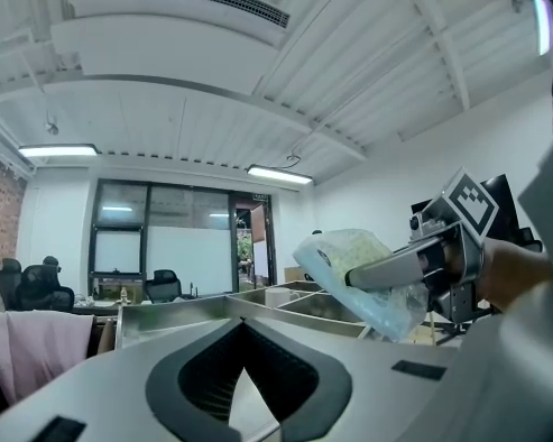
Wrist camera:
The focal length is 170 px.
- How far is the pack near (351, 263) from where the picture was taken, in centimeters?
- 18.4 cm
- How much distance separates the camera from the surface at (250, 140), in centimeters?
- 252.4 cm
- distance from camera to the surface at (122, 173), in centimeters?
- 216.3 cm
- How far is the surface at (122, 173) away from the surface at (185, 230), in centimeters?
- 155.8 cm
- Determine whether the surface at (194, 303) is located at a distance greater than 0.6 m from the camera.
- no
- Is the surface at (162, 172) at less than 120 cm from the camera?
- no
